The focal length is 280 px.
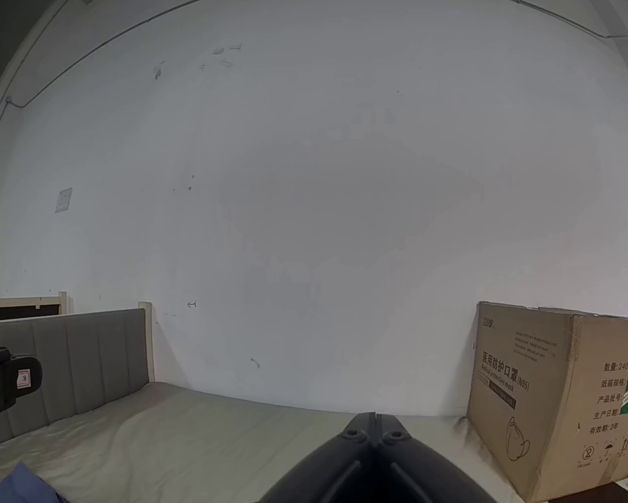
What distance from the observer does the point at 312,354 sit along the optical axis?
1096 millimetres

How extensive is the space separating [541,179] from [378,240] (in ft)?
2.742

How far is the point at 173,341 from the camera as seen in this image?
1233mm

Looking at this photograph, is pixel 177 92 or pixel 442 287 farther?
pixel 177 92

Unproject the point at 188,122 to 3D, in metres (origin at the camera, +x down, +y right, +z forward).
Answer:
(-0.709, -0.701, 1.383)

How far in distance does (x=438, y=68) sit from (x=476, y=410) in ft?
5.252

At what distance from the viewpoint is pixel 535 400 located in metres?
0.471

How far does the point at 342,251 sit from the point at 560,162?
1162mm

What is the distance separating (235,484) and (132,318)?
3.035 feet

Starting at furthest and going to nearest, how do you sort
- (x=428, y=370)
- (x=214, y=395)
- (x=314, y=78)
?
(x=314, y=78), (x=214, y=395), (x=428, y=370)

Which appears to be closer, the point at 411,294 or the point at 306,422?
the point at 306,422

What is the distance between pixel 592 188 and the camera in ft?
3.008

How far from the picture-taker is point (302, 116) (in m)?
1.254

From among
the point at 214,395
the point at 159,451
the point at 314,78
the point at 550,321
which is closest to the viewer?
the point at 550,321

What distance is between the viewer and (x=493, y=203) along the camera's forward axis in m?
1.027

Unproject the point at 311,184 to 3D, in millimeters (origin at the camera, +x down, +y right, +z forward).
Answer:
(-287, -17, 1195)

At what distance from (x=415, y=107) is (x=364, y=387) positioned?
4.139 feet

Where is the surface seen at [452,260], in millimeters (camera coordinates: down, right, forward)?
(24, 551, 1036)

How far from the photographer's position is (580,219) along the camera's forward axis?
918 millimetres

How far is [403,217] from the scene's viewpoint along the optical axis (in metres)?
1.099

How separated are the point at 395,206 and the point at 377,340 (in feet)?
1.797

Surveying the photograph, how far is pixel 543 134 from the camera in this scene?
3.310 feet
